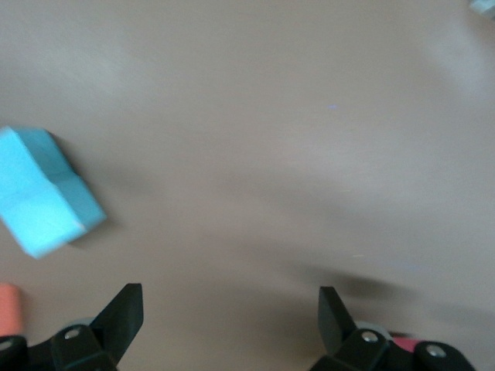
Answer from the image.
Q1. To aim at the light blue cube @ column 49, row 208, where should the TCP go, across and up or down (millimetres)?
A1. left: 193 mm, then up: 30 mm

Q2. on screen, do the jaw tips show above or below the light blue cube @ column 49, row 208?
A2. below

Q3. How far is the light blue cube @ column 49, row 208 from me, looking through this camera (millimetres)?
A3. 300 mm

